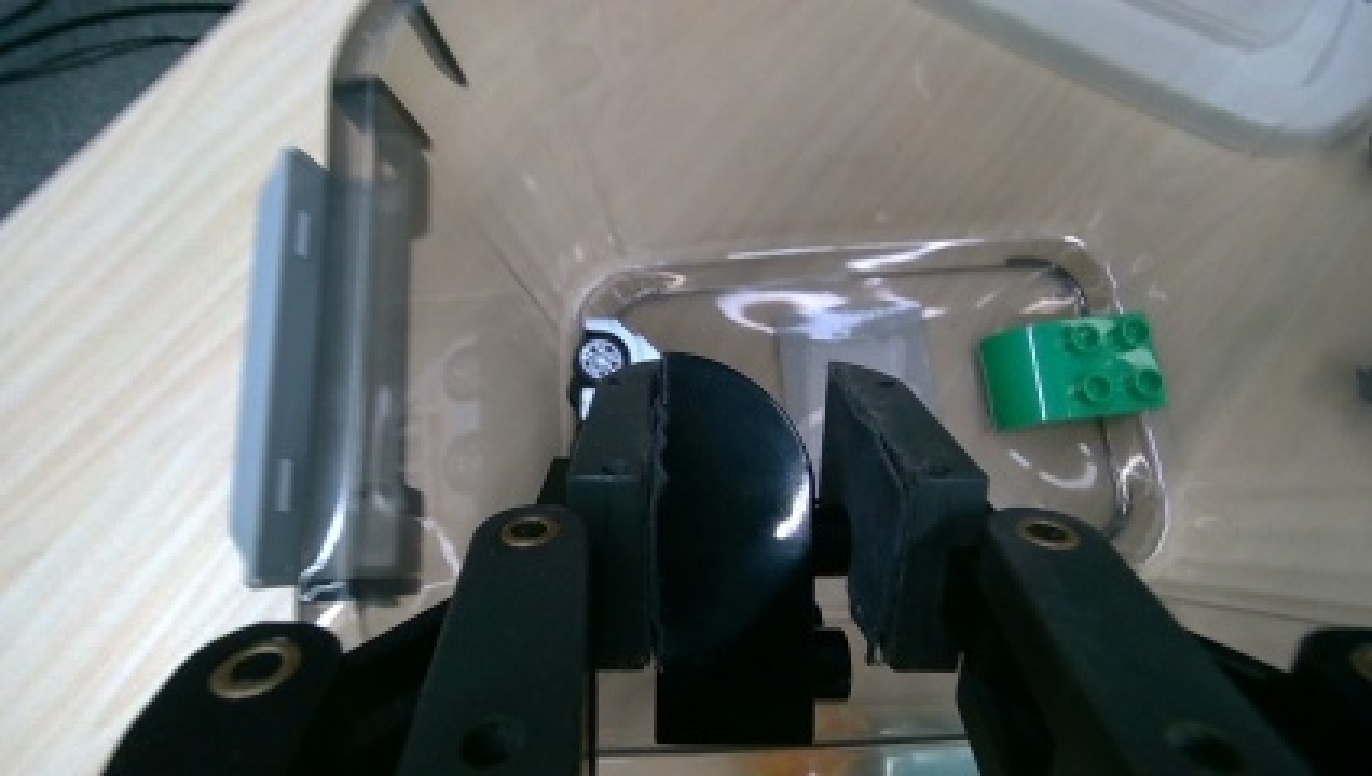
Before I pick it up, is the green brick wider than 17 millimeters?
yes
Give me the depth of the green brick. Tell me briefly.
221 millimeters, roughly.
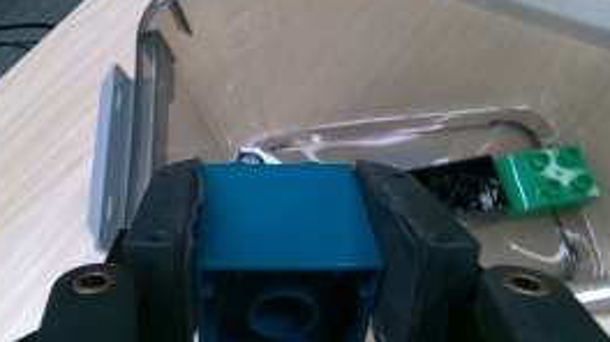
Give me the depth of the green brick seen at [551, 179]. Tell me briefly.
264 millimeters, roughly.
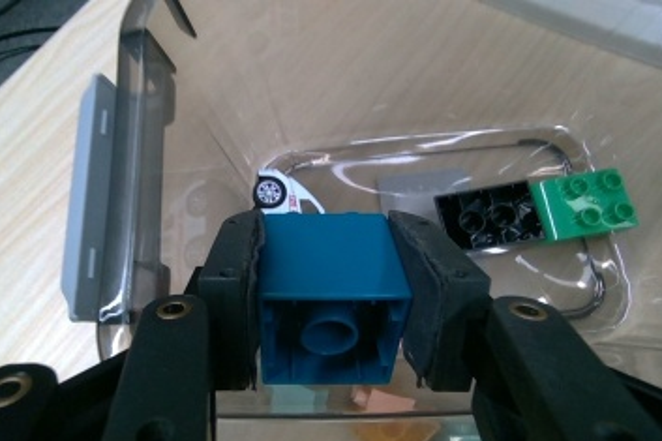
Give me the depth of the green block. Tell me briefly.
206 millimeters, roughly.
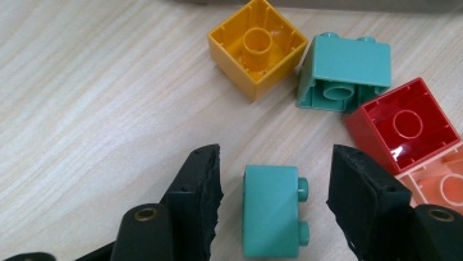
Give me the depth of the teal block seen at [271, 211]. Tell me briefly.
111 millimeters, roughly.
